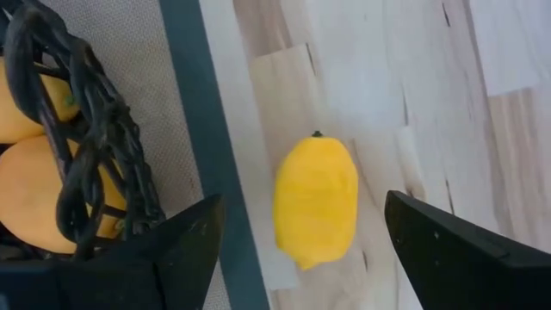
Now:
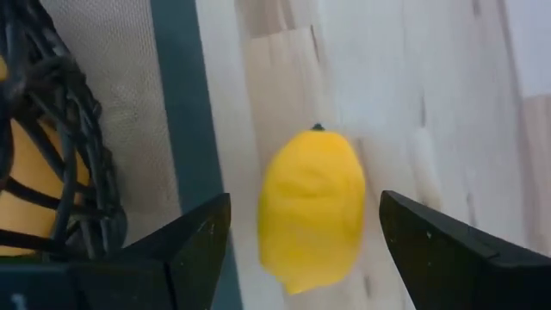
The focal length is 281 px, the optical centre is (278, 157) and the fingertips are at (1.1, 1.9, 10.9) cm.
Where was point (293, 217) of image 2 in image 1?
[301, 209]
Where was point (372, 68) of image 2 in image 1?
[361, 76]
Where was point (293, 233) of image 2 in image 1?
[302, 222]
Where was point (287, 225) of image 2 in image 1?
[296, 216]
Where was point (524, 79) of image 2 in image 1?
[489, 80]
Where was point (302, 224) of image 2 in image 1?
[309, 215]
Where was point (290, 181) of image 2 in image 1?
[297, 181]
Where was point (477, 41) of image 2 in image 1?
[449, 49]
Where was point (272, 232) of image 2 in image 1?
[285, 222]
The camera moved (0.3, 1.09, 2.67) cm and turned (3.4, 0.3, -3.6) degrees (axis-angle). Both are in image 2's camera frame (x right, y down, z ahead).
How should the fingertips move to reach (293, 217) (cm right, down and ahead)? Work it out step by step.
Same point in image 1: (301, 209)
Lens distortion: small
Without the rotation = (301, 209) rotated by (-3.4, -0.3, 3.6) degrees = (296, 228)
Shift in y = 228 - 217 = 11 px
Pixels from centre = 228 - 157 = 71 px
Depth = (focal length * move down - pixels from centre * move ahead) / shift = (281 * 1.09 - 71 * 2.67) / 11 = (306.29 - 189.57) / 11 = 116.72 / 11 = 10.6 cm
Right of the camera = (x - centre x) * depth / focal length = (293 - 278) * 10.6 / 281 = 0.6 cm
Down from the camera = (y - centre y) * depth / focal length = (217 - 157) * 10.6 / 281 = 2.3 cm
From the fingertips = (right, down, depth) - fingertips = (0.6, 2.3, 10.6) - (1.1, 1.9, 10.9) = (-0.5, 0.4, -0.3) cm
Between the fingers? yes
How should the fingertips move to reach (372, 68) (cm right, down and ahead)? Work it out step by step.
Same point in image 1: (361, 76)
Lens distortion: small
Without the rotation = (361, 76) rotated by (-3.4, -0.3, 3.6) degrees = (363, 99)
Shift in y = 99 - 68 = 31 px
Pixels from centre = 99 - 157 = -58 px
Depth = (focal length * move down - pixels from centre * move ahead) / shift = (281 * 1.09 - (-58) * 2.67) / 31 = (306.29 - (-154.86)) / 31 = 461.15 / 31 = 14.9 cm
Right of the camera = (x - centre x) * depth / focal length = (372 - 278) * 14.9 / 281 = 5.0 cm
Down from the camera = (y - centre y) * depth / focal length = (68 - 157) * 14.9 / 281 = -4.7 cm
From the fingertips = (right, down, depth) - fingertips = (5.0, -4.7, 14.9) - (1.1, 1.9, 10.9) = (3.9, -6.6, 4.0) cm
Between the fingers? no
